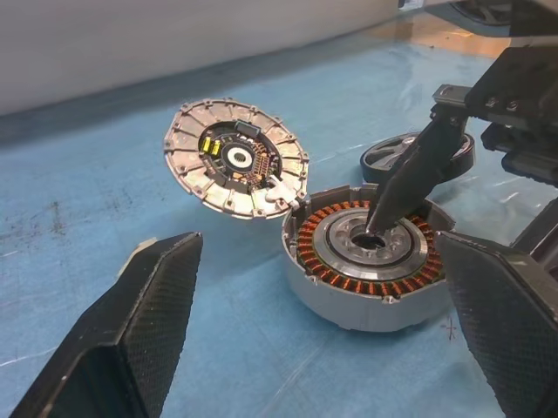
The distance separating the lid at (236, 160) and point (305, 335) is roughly 4 inches.
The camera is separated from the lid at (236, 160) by 9 inches.
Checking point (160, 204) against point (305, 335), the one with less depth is point (305, 335).
